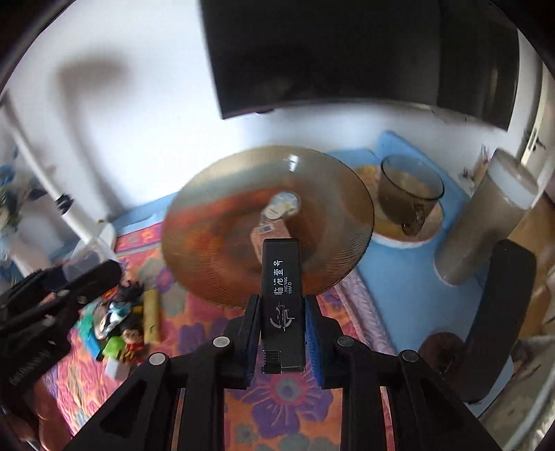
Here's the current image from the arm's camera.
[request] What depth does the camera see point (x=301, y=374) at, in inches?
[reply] I'd estimate 7.8in.
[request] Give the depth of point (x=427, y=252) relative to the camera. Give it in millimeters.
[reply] 279mm, roughly.
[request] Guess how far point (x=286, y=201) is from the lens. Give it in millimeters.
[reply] Approximately 321mm.
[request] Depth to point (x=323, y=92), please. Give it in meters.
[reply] Estimated at 0.247m.
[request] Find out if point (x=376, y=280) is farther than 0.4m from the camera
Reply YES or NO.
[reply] NO
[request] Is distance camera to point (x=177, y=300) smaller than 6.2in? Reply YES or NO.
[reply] NO
